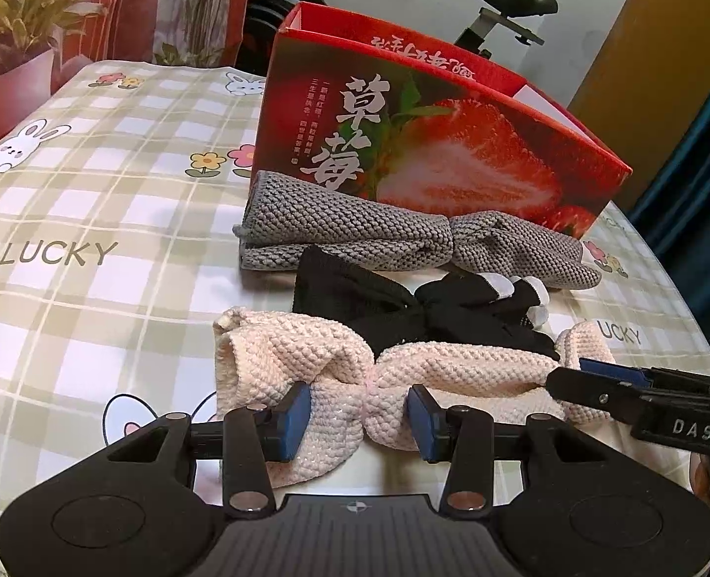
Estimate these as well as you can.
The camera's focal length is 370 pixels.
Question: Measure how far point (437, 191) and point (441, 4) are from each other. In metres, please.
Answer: ~1.198 m

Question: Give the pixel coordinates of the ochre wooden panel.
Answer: (626, 74)

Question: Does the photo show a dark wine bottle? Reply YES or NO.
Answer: NO

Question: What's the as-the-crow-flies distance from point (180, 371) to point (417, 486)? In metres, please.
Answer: ~0.131 m

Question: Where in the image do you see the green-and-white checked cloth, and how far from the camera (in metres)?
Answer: (92, 179), 0.231 m

